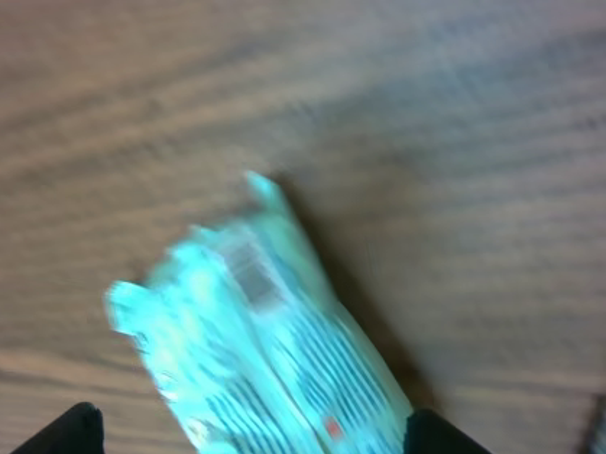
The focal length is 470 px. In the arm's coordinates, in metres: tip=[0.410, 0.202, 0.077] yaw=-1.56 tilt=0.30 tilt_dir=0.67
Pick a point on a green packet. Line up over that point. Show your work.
Green packet: pixel (281, 392)
Where the gripper would land: (298, 342)
Error right in the picture ~ -0.005 m
Error up in the picture ~ -0.016 m
Picture right, in the arm's axes = (cos(yaw), sin(yaw)) = (cos(-1.56), sin(-1.56)) = (0.011, -1.000)
Picture up, in the arm's axes = (-sin(yaw), cos(yaw)) = (1.000, 0.011)
Move = error right * picture right + error up * picture up = -0.005 * (0.011, -1.000) + (-0.016) * (1.000, 0.011) = (-0.016, 0.005) m
Target = tip + move = (0.410, 0.202) + (-0.016, 0.005) = (0.394, 0.207) m
Length of the move = sqrt((-0.016)**2 + 0.005**2) = 0.017 m
Lined up before the move (within 0.02 m)? 0.017 < 0.02, so yes
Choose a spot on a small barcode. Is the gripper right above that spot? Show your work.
Small barcode: pixel (246, 262)
Where the gripper would land: (298, 342)
Error right in the picture ~ -0.018 m
Error up in the picture ~ 0.023 m
Picture right, in the arm's axes = (cos(yaw), sin(yaw)) = (cos(-1.56), sin(-1.56)) = (0.011, -1.000)
Picture up, in the arm's axes = (-sin(yaw), cos(yaw)) = (1.000, 0.011)
Move = error right * picture right + error up * picture up = -0.018 * (0.011, -1.000) + 0.023 * (1.000, 0.011) = (0.023, 0.018) m
Target = tip + move = (0.410, 0.202) + (0.023, 0.018) = (0.433, 0.220) m
Length of the move = sqrt(0.023**2 + 0.018**2) = 0.029 m
Lined up (within 0.02 m)? 0.029 >= 0.02, so no
